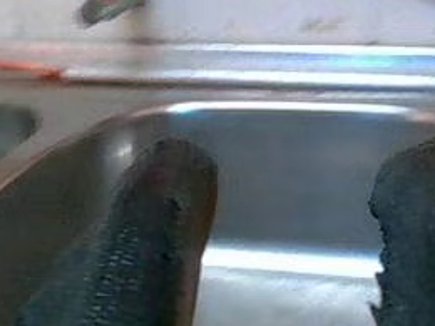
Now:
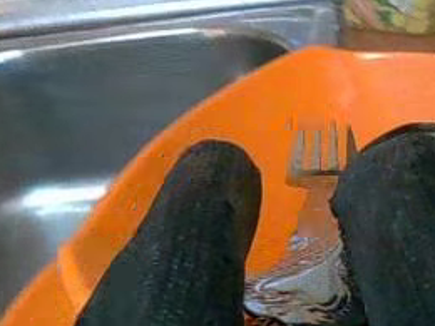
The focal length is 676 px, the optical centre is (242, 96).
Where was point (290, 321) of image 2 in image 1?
moved
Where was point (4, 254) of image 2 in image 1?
hidden
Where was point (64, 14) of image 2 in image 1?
[241, 71]
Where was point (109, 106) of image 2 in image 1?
[281, 174]
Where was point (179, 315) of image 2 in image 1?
on the gripper
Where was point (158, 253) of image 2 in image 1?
on the gripper
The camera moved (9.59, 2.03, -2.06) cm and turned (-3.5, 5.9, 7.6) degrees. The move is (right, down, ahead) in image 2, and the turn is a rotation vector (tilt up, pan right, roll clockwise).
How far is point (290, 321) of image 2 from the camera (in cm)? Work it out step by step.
Match in image 1: it moved, so can't triangulate
Depth ≈ 8.8 cm
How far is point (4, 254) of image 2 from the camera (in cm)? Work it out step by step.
Match in image 1: hidden, so can't triangulate
Depth ≈ 57.2 cm
